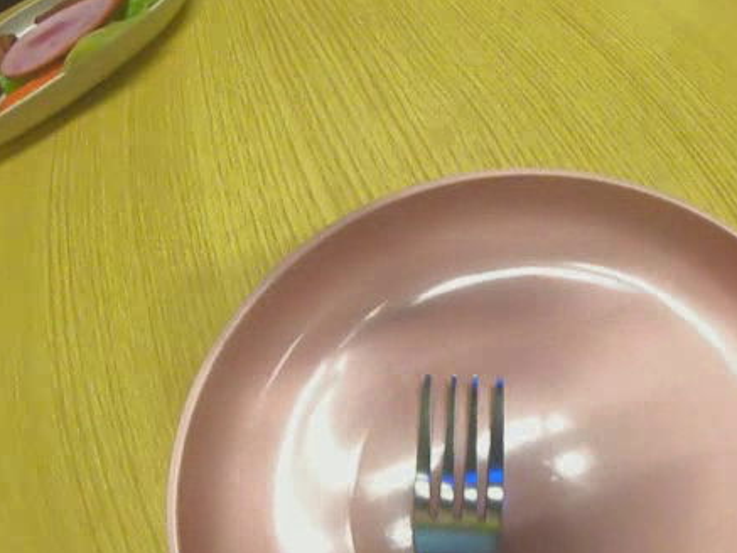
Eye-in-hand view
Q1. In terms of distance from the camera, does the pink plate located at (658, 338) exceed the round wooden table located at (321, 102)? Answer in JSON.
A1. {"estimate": false}

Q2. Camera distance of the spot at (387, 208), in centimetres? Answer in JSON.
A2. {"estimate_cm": 15}

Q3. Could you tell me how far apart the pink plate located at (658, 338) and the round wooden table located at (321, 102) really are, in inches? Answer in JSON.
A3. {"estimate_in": 7}

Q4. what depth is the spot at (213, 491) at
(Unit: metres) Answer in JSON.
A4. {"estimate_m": 0.13}

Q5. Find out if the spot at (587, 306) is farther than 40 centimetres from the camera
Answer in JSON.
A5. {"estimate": false}

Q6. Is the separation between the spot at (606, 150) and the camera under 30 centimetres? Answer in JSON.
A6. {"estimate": true}

